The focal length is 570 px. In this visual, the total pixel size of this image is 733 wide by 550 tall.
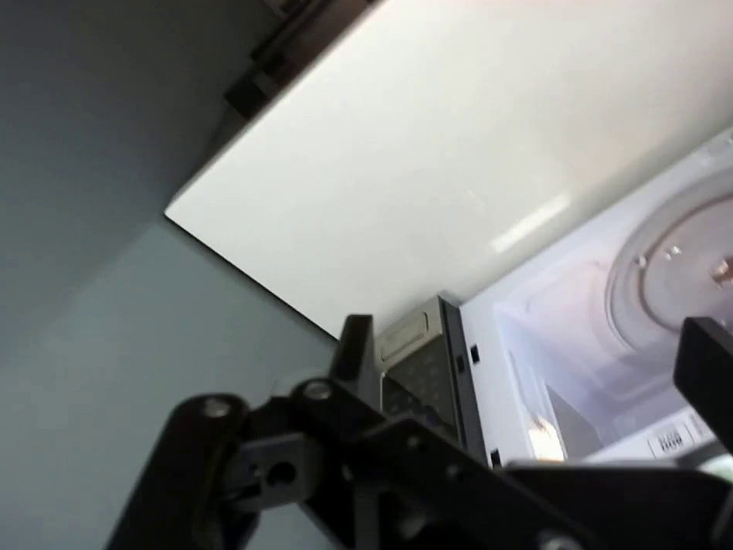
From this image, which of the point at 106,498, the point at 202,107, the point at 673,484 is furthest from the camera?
the point at 202,107

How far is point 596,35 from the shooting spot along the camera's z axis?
48.4 centimetres

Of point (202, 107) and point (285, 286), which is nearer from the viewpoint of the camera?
point (285, 286)

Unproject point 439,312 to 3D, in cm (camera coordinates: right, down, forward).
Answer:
(8.1, 4.1, 61.5)

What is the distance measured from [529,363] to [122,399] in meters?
0.384

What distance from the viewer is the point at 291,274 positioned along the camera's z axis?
64.3 centimetres

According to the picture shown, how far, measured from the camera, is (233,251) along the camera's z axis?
2.055 feet

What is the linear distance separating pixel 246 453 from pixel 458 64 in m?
0.464

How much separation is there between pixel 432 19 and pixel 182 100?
15.78 inches

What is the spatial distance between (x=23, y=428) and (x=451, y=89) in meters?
0.428

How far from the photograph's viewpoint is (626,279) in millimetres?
567

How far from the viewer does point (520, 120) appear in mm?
532

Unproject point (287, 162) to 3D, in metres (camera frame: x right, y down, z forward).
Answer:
(-0.076, -0.110, 0.565)

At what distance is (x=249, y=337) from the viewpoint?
2.014 ft

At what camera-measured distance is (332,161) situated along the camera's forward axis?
56.2 centimetres

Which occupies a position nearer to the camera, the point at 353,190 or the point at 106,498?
the point at 106,498

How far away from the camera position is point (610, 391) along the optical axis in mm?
668

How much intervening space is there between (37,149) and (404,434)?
0.557 metres

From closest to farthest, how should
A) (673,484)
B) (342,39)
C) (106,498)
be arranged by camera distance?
(673,484), (106,498), (342,39)

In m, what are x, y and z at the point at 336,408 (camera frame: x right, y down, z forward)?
(-0.006, 0.026, 0.110)

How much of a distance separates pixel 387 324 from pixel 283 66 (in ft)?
1.116

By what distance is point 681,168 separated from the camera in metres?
0.537
